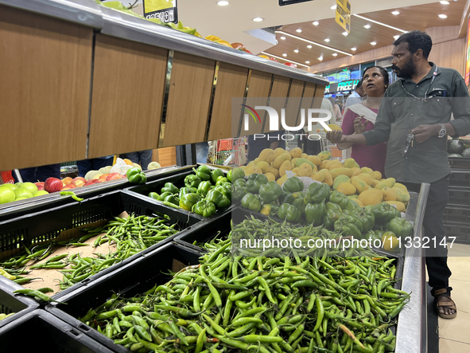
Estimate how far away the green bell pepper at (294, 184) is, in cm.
209.2
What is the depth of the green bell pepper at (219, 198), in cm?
239.8
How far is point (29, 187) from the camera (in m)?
2.510
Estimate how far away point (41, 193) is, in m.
2.467
